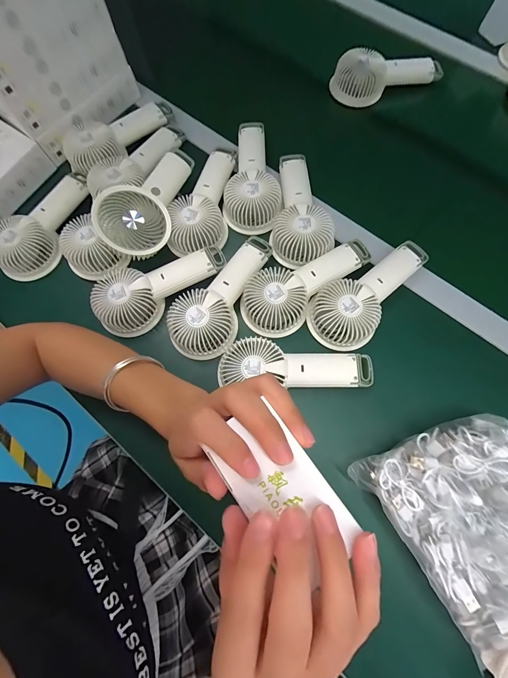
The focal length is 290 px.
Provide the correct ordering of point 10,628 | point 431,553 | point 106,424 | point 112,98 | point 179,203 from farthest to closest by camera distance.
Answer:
point 112,98 → point 179,203 → point 106,424 → point 431,553 → point 10,628

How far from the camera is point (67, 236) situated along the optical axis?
0.38 metres

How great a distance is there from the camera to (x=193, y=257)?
0.39m

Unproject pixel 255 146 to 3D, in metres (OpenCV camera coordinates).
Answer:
(0.003, -0.285, 0.433)

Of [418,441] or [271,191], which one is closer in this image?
[418,441]

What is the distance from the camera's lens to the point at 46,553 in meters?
0.21

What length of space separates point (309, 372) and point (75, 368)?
0.824 ft

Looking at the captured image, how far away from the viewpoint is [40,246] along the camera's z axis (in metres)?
0.40

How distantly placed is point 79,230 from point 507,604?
2.005 feet

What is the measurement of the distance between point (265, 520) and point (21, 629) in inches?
6.59

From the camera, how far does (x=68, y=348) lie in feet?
1.02

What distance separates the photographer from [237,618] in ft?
0.44

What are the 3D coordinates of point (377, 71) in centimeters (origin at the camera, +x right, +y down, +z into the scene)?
(20.1, -43.5, 47.3)

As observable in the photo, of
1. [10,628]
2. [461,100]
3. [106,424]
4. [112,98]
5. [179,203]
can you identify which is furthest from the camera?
[461,100]

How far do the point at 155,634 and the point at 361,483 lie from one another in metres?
0.30

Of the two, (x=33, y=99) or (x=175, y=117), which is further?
(x=175, y=117)

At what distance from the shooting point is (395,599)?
31.5 centimetres

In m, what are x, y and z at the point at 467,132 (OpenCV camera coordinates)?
(0.388, -0.375, 0.529)

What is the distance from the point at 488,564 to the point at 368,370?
8.13 inches

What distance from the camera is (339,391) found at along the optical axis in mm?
375

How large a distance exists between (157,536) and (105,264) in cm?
37.1

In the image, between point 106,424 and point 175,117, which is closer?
point 106,424

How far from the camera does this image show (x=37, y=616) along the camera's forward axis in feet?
0.58
